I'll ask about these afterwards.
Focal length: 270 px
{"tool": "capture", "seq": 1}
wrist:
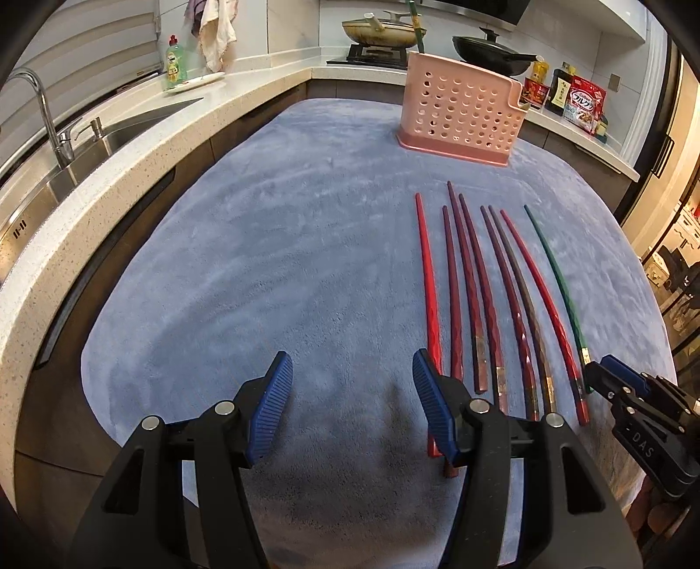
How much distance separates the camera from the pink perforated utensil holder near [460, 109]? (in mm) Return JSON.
{"value_mm": 284}
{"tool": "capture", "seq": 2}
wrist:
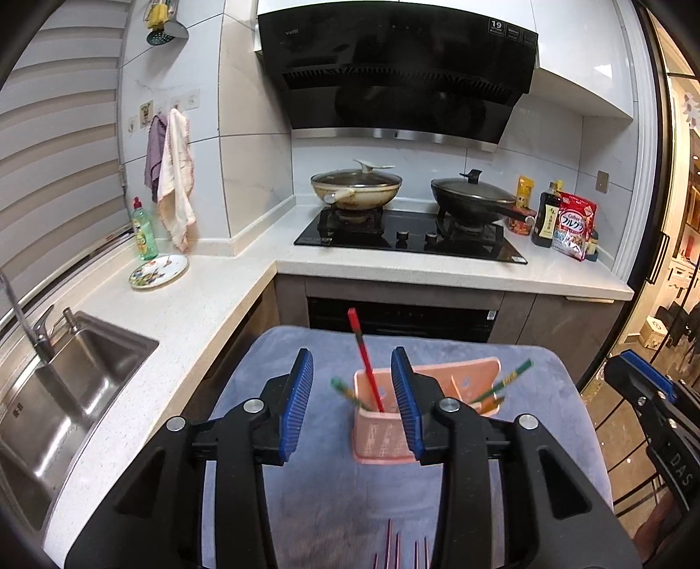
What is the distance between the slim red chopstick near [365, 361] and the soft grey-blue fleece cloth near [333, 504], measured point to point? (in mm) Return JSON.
{"value_mm": 206}
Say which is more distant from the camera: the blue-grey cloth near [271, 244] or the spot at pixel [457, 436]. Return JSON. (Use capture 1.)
{"value": "blue-grey cloth near [271, 244]"}
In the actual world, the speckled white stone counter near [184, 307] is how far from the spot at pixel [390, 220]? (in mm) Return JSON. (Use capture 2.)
{"value_mm": 789}
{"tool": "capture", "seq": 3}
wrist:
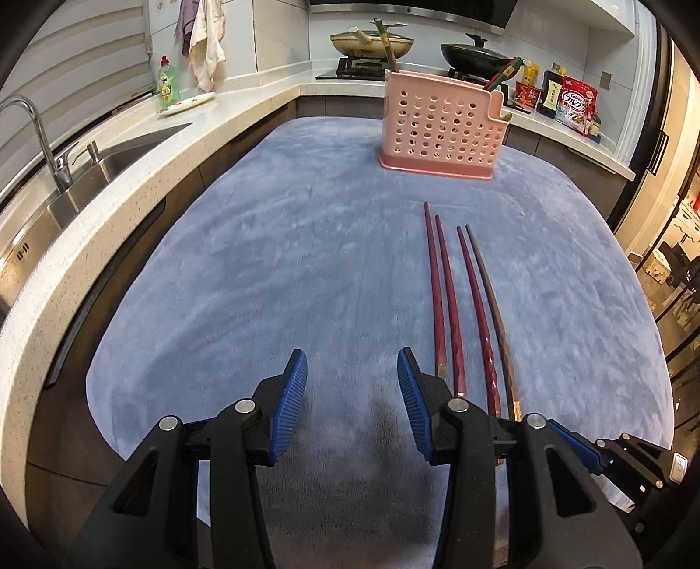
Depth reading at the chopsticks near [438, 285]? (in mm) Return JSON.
{"value_mm": 226}
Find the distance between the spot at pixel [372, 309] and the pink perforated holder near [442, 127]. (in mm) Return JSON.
{"value_mm": 274}
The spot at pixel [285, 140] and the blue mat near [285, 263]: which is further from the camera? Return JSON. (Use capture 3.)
{"value": "spot at pixel [285, 140]"}
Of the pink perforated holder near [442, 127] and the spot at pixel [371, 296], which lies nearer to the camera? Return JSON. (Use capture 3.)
{"value": "spot at pixel [371, 296]"}
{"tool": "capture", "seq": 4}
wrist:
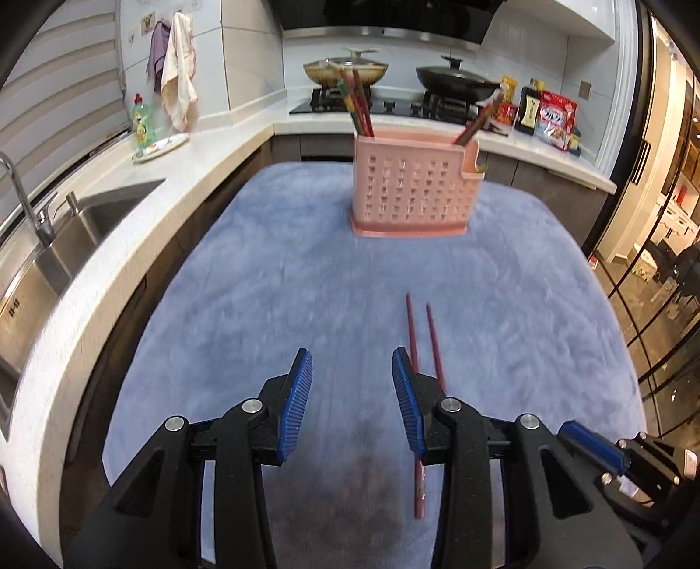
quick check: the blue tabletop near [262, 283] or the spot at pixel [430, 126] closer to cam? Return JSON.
{"value": "blue tabletop near [262, 283]"}
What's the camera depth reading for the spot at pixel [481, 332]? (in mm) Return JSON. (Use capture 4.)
{"value_mm": 277}
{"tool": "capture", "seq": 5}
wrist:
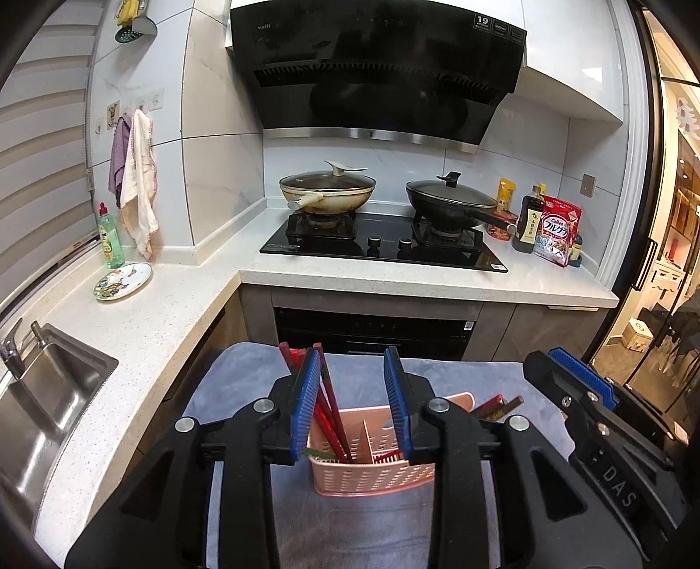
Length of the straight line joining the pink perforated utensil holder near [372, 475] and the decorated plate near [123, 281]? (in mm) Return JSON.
{"value_mm": 767}
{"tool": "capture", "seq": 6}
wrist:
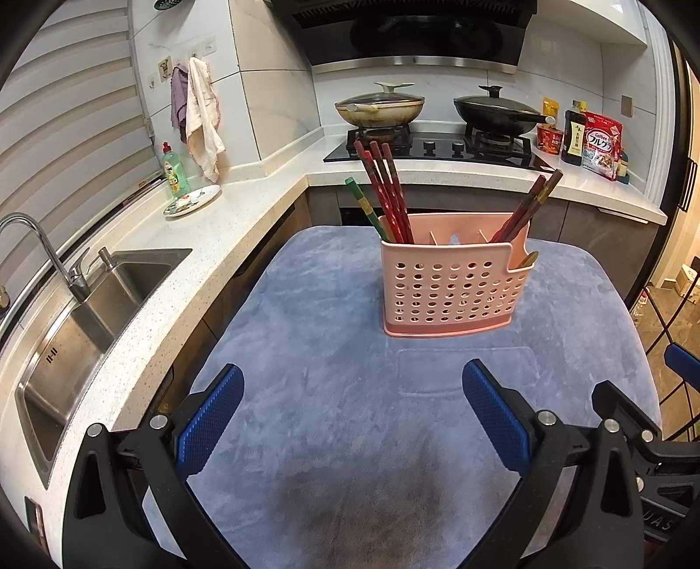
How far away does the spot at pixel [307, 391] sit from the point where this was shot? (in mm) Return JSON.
{"value_mm": 298}
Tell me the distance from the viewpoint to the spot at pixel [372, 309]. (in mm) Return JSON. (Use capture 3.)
{"value_mm": 211}
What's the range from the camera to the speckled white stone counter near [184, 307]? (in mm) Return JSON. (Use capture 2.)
{"value_mm": 527}
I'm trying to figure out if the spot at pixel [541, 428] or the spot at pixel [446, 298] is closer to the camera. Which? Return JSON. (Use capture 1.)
{"value": "spot at pixel [541, 428]"}
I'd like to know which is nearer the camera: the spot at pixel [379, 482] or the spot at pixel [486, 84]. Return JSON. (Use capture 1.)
{"value": "spot at pixel [379, 482]"}
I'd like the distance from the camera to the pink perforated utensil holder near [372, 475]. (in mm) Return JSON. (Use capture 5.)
{"value_mm": 229}
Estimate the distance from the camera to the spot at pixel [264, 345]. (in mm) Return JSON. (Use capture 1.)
{"value_mm": 159}
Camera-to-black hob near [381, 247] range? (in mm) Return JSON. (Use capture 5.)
{"value_mm": 811}
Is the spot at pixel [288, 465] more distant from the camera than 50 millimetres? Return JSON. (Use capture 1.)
{"value": true}
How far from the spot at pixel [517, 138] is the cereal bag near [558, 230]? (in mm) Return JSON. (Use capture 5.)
{"value_mm": 469}
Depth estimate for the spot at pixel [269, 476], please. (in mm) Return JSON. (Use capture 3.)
{"value_mm": 129}
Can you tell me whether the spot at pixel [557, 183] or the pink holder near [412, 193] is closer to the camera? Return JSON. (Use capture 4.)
{"value": "pink holder near [412, 193]"}
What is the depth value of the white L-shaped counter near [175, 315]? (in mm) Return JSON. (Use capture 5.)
{"value_mm": 485}
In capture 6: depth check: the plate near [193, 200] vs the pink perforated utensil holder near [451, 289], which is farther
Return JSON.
{"value": "plate"}
